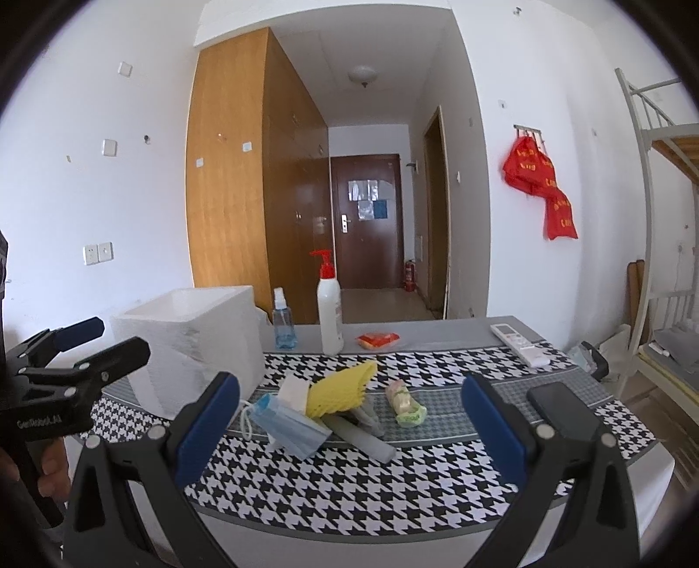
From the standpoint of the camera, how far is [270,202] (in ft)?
5.07

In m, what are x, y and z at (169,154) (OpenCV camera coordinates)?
(-1.133, -0.894, 1.217)

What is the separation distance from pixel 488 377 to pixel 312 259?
2.40m

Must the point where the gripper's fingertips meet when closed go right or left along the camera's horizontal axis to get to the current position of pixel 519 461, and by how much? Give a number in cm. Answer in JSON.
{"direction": "right", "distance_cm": 4.9}

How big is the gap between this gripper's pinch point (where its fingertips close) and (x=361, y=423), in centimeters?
19.7

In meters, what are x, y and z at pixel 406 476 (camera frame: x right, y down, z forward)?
(0.059, 0.185, 0.229)

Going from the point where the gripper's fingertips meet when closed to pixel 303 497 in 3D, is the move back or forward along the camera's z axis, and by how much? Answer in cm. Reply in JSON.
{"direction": "forward", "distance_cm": 7.9}

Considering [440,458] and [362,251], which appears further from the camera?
[362,251]

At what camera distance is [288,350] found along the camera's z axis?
0.54 metres

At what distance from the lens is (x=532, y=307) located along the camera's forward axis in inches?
52.85

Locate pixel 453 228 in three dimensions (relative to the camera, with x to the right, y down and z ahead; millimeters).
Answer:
(816, -542, 1960)

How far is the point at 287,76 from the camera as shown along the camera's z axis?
5.253ft

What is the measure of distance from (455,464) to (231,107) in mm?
1952

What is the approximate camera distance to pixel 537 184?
106.7 cm

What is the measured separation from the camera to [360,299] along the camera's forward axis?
11.789 feet

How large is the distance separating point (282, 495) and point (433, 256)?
2.86 m

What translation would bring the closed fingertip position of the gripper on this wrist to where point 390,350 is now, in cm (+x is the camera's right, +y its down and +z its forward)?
(7.9, 6.8, 38.8)

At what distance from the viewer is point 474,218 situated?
1.48 metres

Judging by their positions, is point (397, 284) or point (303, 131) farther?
point (397, 284)

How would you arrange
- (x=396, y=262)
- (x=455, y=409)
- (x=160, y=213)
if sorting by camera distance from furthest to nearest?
(x=396, y=262), (x=160, y=213), (x=455, y=409)

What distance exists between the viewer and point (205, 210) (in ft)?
4.85

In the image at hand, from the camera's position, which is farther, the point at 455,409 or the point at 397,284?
the point at 397,284

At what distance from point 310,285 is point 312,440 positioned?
2.36 m

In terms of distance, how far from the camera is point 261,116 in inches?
50.85

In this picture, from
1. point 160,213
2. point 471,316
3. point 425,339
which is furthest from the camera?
point 471,316

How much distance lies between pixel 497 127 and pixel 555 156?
432mm

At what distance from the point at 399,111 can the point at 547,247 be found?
2836 millimetres
